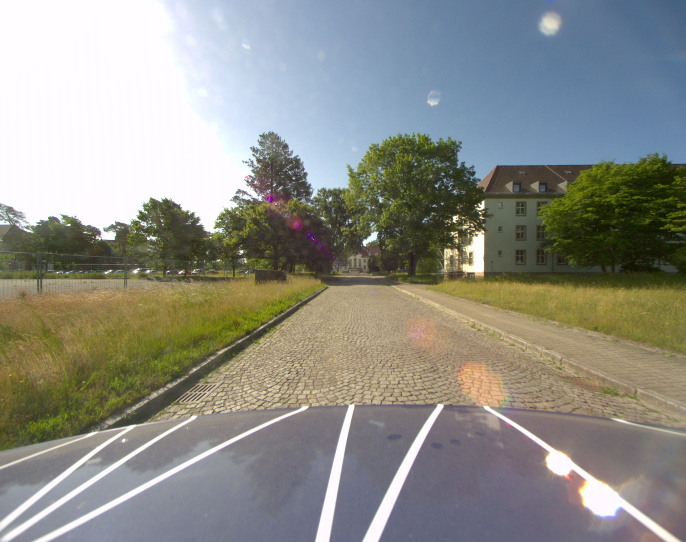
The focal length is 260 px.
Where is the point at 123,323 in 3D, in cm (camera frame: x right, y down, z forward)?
(-409, 99, 505)

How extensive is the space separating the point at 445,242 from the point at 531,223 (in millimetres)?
13616

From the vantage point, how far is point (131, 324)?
5.50 m

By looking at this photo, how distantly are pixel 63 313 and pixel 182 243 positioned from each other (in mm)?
36645

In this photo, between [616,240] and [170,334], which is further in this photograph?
[616,240]

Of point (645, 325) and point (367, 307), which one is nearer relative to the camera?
point (645, 325)

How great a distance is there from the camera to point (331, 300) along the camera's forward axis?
14.7 metres

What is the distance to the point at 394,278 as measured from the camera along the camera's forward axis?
3543cm

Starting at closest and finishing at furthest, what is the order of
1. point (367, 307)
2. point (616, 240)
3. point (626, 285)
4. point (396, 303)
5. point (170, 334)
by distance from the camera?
1. point (170, 334)
2. point (367, 307)
3. point (396, 303)
4. point (626, 285)
5. point (616, 240)

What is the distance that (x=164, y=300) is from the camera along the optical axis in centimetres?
724

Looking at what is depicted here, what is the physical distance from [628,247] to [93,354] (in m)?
43.3

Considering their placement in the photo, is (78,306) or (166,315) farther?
(78,306)

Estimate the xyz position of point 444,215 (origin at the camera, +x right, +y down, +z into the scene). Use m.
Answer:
(12.02, -6.56, 30.81)

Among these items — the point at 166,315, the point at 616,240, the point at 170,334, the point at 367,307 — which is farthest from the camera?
the point at 616,240

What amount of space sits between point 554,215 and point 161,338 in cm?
3781

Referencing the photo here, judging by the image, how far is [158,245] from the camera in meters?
39.4

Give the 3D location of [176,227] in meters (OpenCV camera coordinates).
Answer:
(-22.73, -5.91, 36.95)

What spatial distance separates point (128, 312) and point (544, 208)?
37.7 meters

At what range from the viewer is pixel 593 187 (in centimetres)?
2623

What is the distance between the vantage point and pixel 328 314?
10137 millimetres

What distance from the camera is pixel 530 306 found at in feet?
29.3

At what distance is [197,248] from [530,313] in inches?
1585

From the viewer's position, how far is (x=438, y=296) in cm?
1475
